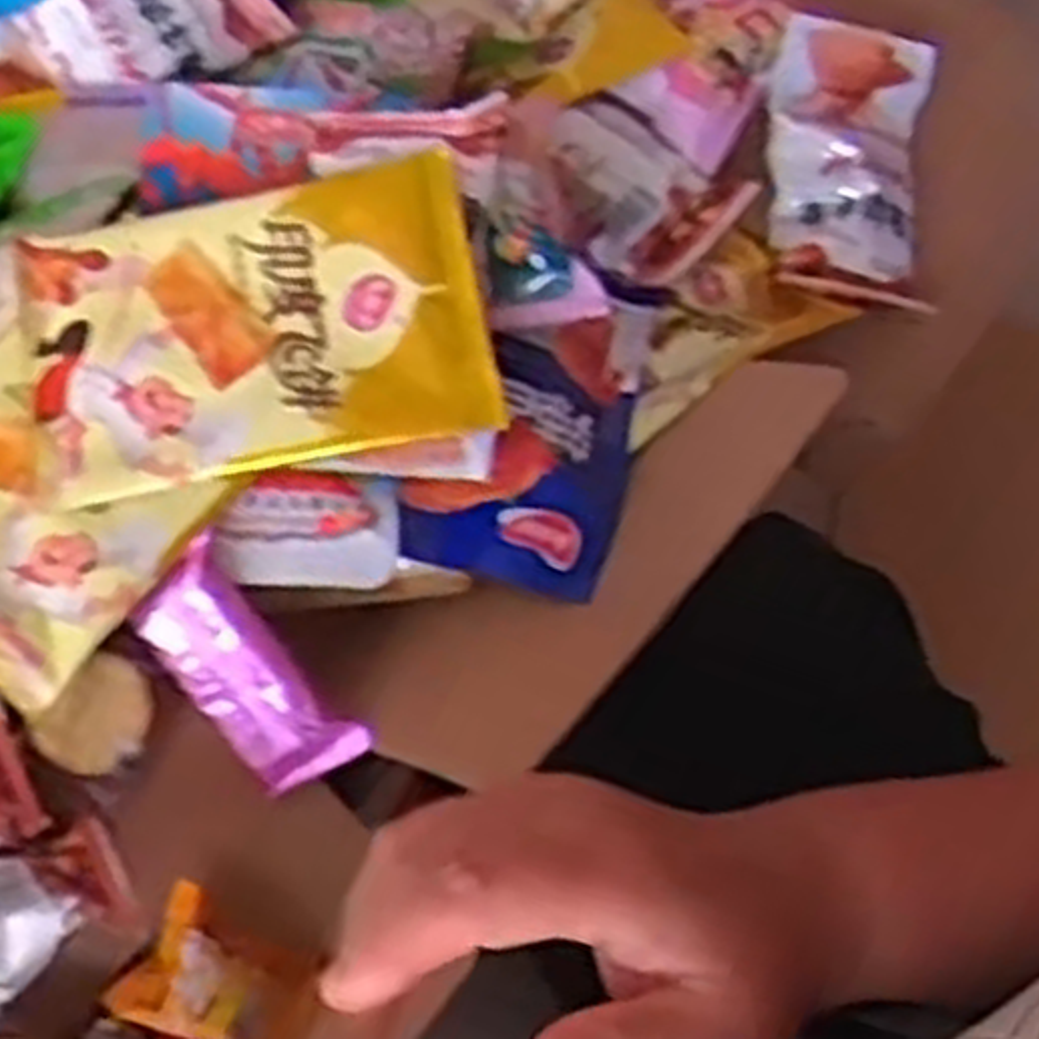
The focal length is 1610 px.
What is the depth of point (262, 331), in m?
0.534
